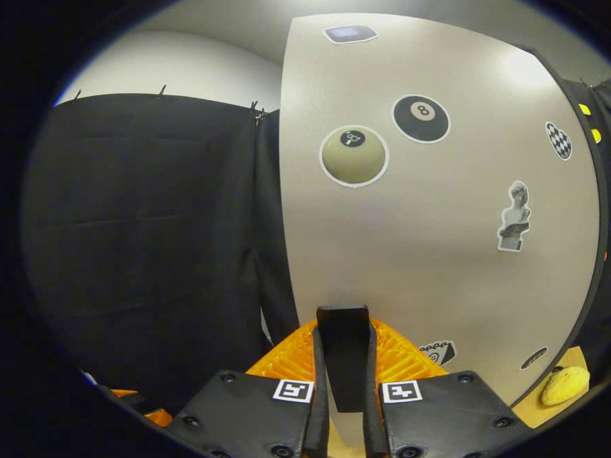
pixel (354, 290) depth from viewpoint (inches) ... 6.0
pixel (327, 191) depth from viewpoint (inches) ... 6.0
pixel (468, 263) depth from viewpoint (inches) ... 5.2
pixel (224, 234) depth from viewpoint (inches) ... 40.5
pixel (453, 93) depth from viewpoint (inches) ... 4.7
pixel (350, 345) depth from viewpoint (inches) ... 4.8
